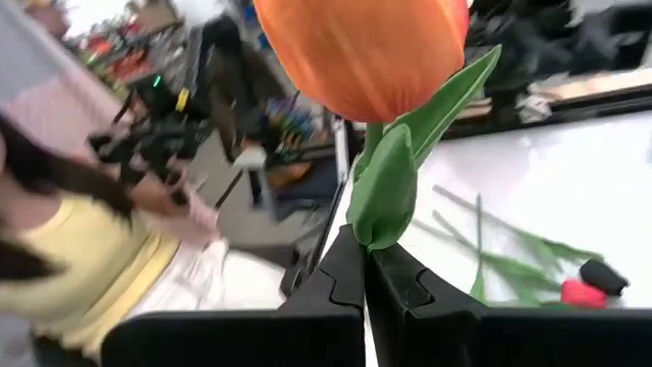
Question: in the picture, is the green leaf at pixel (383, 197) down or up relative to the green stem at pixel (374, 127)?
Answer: Down.

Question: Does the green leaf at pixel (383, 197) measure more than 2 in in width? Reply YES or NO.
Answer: NO.

